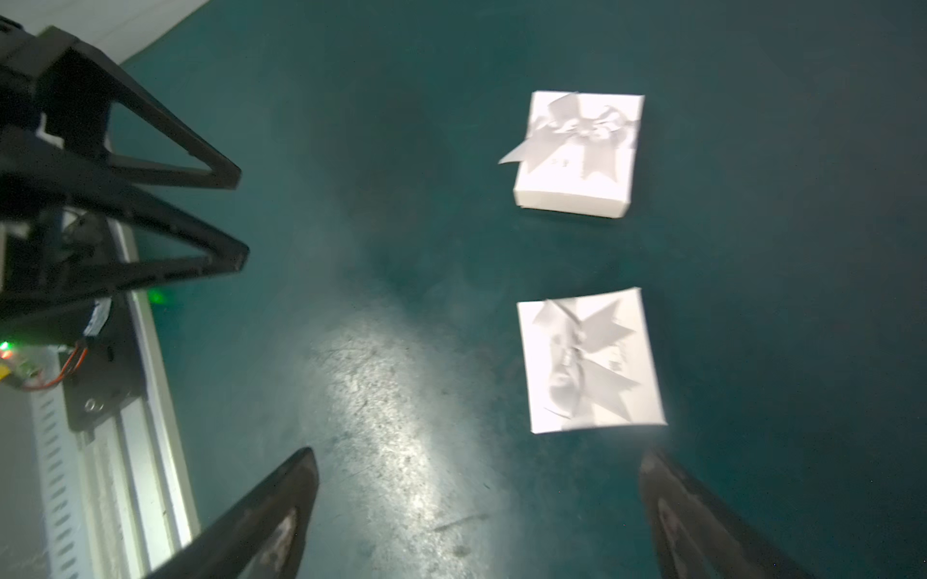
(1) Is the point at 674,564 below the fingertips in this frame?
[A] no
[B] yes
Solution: [B]
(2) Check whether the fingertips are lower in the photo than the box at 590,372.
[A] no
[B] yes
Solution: [B]
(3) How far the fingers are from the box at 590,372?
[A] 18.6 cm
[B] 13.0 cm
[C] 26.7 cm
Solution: [B]
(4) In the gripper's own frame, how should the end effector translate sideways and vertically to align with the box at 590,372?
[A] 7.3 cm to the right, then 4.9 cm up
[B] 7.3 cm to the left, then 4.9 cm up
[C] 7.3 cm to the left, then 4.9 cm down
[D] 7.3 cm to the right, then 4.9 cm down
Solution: [D]
